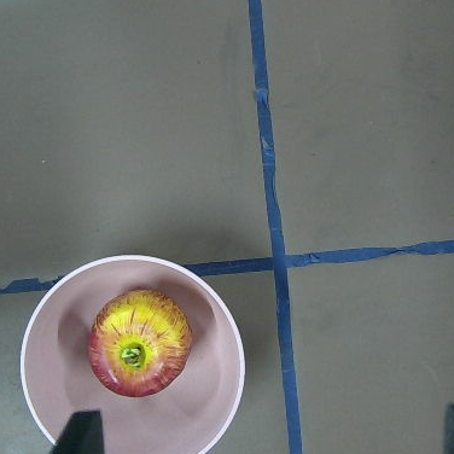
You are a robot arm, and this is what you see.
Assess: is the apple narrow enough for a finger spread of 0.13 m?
yes

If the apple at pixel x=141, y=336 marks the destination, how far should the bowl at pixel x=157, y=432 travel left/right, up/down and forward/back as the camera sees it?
0.006 m left, 0.079 m up, 0.036 m back

